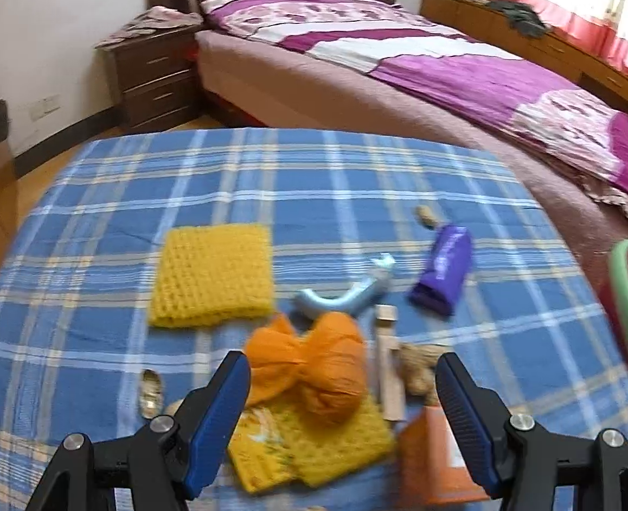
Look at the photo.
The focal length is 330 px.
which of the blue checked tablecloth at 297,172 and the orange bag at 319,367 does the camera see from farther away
The blue checked tablecloth is farther.
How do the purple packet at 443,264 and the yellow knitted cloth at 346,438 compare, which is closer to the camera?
The yellow knitted cloth.
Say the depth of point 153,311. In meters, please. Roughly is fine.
About 0.19 m from the camera.
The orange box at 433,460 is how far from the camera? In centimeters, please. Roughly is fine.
It's about 11 cm away.
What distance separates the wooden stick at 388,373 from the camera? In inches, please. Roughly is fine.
The camera is 7 in from the wooden stick at 388,373.
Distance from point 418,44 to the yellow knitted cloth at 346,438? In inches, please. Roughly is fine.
Close to 60 in.
